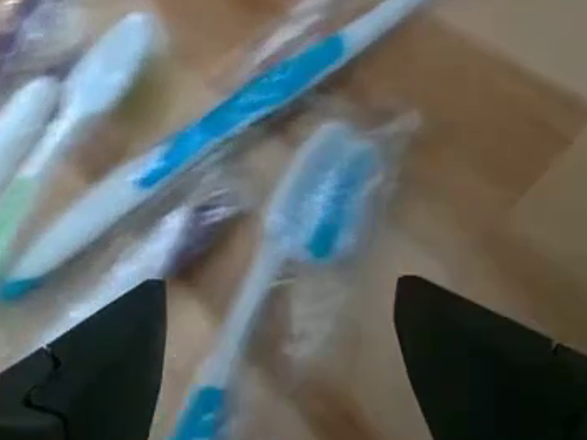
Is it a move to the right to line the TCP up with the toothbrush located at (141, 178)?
No.
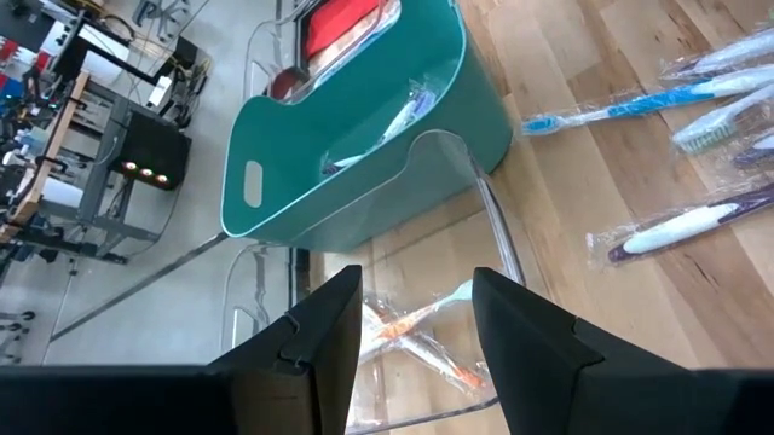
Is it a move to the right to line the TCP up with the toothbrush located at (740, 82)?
Yes.
